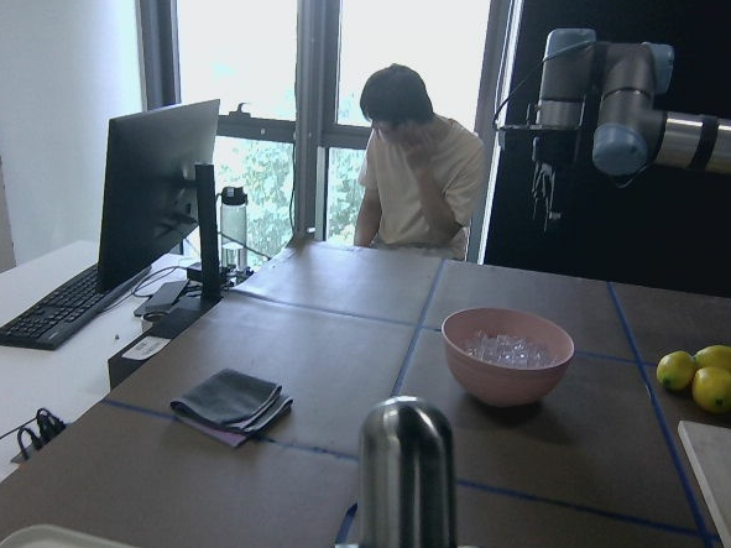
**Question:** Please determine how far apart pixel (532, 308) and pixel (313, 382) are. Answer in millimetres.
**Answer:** 448 millimetres.

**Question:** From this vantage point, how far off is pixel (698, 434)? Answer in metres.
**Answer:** 0.707 metres.

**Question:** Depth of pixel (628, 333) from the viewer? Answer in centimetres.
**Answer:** 97.2 centimetres.

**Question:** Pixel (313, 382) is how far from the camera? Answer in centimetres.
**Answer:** 79.2 centimetres.

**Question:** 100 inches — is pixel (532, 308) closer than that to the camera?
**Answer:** Yes.

